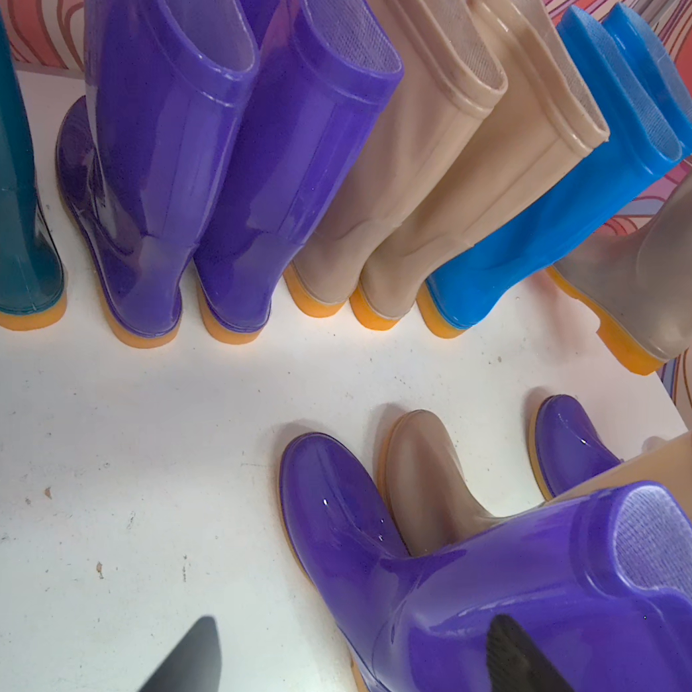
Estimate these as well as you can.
The purple boot @ (172, 53) — how far ahead of the fingertips along the approach axis?
A. 87 mm B. 54 mm C. 139 mm D. 34 mm
=> C
With depth held fixed, what translation aligns the gripper with the beige boot @ (450, 89)?
A. right: 57 mm, down: 117 mm B. left: 57 mm, up: 117 mm C. left: 57 mm, down: 117 mm D. right: 57 mm, up: 117 mm
=> D
How should I move — left/right, up/down — so the gripper aims at the purple boot @ (172, 53)?
A. left: 68 mm, up: 118 mm B. right: 68 mm, down: 118 mm C. right: 68 mm, up: 118 mm D. left: 68 mm, down: 118 mm
=> A
Moving forward 470 mm along where it's aimed, does the hand stay short of the beige boot @ (450, 89)?
A. Yes B. No
=> B
